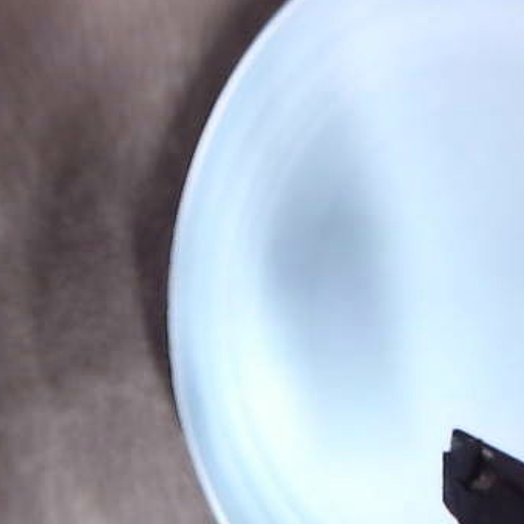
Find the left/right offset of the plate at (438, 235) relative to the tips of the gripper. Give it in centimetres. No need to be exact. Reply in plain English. To line the gripper up with the plate at (438, 235), it needs to move 6 cm to the right.
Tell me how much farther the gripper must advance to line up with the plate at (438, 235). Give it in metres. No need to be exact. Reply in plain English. The axial distance from the jaws to the plate at (438, 235) is 0.07 m.
